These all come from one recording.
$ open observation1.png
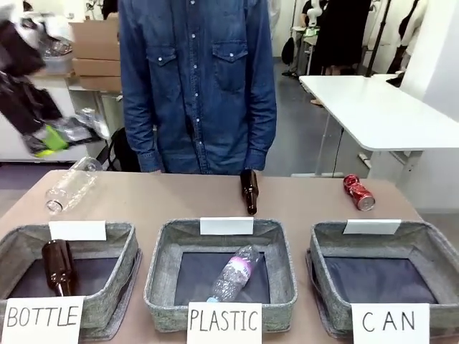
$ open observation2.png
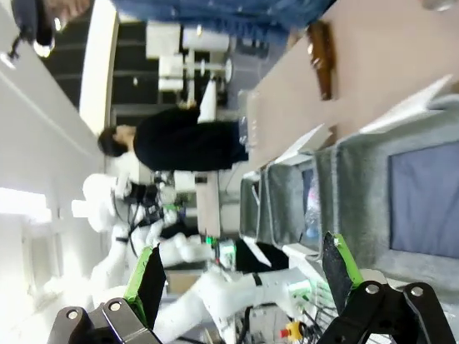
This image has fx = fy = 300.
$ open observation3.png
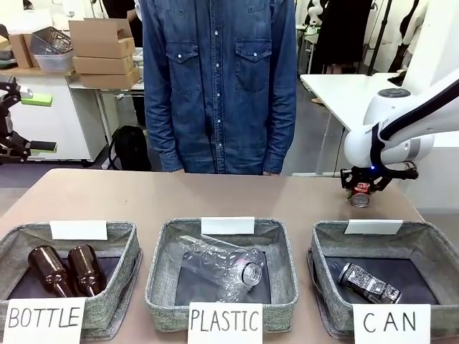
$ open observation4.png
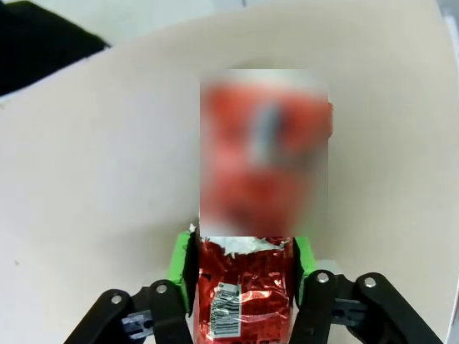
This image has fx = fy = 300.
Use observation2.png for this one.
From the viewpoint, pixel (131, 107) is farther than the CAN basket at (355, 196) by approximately 478 cm.
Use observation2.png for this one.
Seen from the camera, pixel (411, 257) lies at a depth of 39 cm.
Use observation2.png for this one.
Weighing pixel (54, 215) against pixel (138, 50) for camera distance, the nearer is pixel (54, 215).
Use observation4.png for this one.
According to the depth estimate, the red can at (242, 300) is 11 cm from the camera.
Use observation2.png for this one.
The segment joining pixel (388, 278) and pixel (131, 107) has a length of 541 cm.
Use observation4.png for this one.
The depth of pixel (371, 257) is 15 cm.
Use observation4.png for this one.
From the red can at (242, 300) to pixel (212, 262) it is 2 cm.
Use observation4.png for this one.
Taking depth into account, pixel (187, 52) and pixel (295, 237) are 10 cm apart.
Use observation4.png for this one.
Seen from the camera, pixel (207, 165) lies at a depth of 11 cm.
